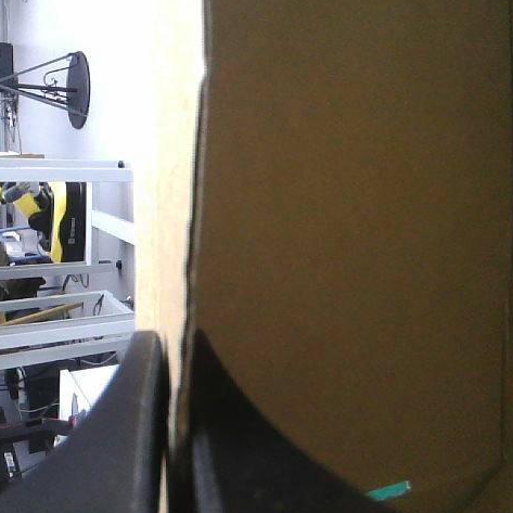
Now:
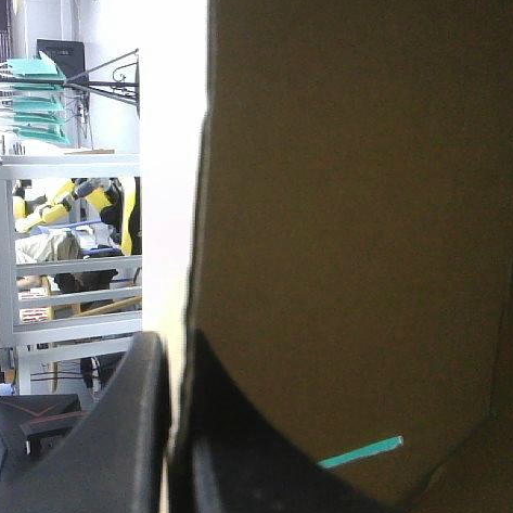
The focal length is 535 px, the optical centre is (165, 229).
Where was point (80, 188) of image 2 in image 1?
[8, 192]
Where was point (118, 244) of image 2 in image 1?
[48, 251]
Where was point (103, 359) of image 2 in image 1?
[31, 369]
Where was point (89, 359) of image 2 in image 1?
[14, 370]
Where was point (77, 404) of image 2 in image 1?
[2, 416]
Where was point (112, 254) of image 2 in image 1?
[40, 261]
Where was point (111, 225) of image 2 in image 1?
[40, 231]
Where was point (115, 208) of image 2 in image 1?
[45, 214]
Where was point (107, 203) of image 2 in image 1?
[37, 209]
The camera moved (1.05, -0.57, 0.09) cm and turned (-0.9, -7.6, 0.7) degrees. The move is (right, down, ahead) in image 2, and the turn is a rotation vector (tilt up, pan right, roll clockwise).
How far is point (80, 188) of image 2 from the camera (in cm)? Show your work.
Same point in image 1: (8, 192)
Lens distortion: small
Without the rotation = (8, 192) rotated by (0.9, 7.6, -0.7) degrees = (82, 186)
Parallax in x = 82 - 80 = 2 px, too small to triangulate
Depth by eye ≈ 318.1 cm
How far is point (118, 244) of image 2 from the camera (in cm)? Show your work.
Same point in image 1: (48, 251)
Lens distortion: small
Without the rotation = (48, 251) rotated by (0.9, 7.6, -0.7) degrees = (121, 243)
Parallax in x = 121 - 118 = 3 px, too small to triangulate
Depth by eye ≈ 334.7 cm
